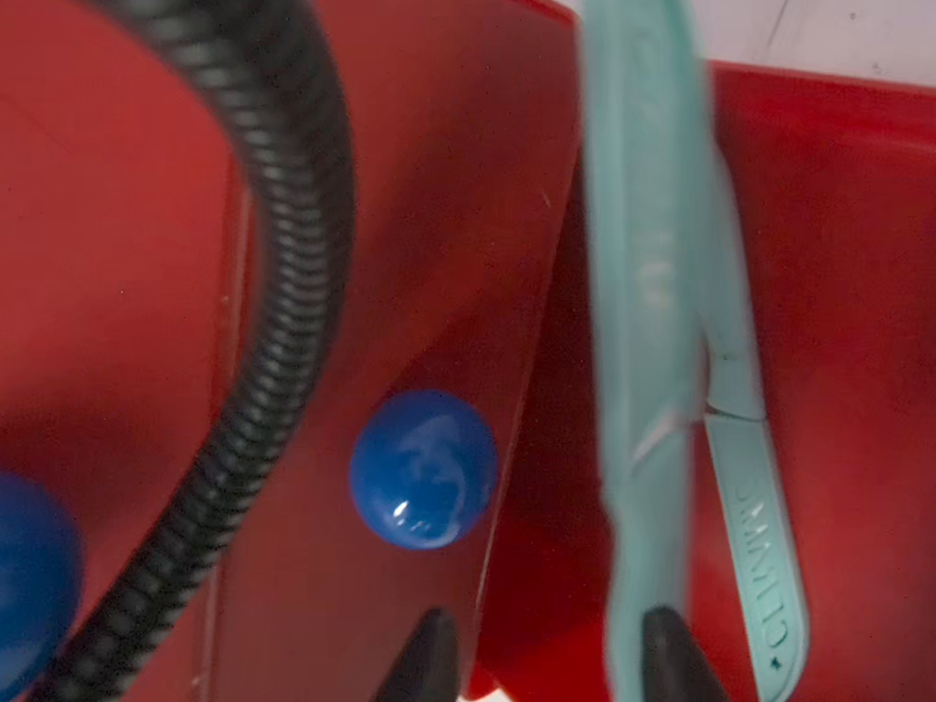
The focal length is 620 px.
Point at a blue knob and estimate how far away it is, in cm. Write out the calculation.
Location: (428, 452)
Opposite edges: (350, 469), (497, 469)
Size in pixels = 497 - 350 = 147 px
Real size ≈ 2.6 cm
Depth = focal length · real size / size in pixels = 620 · 2.6 / 147 = 11.0 cm
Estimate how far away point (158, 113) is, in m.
0.077
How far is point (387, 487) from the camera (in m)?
0.108
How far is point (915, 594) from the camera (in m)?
0.164
